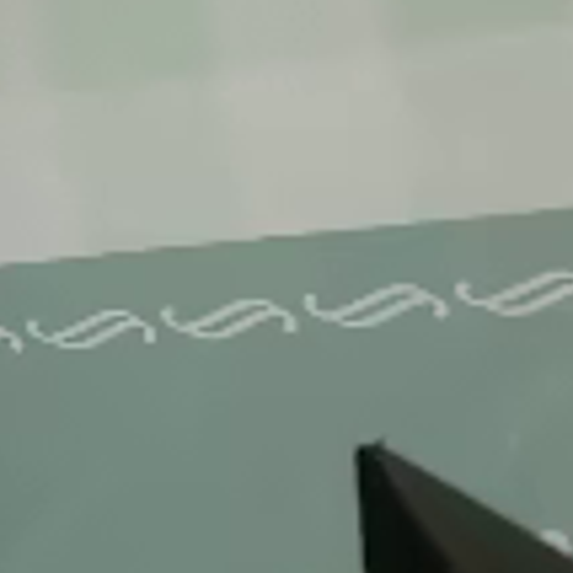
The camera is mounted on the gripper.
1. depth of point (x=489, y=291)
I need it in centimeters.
Roughly 29 cm.
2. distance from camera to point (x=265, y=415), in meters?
Roughly 0.31 m.
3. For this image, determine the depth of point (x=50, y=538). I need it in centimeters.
Roughly 33 cm.
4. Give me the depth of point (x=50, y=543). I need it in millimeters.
Roughly 328 mm.
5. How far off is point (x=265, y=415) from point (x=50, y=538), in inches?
Roughly 3 in.
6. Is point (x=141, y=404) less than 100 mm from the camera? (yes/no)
No.
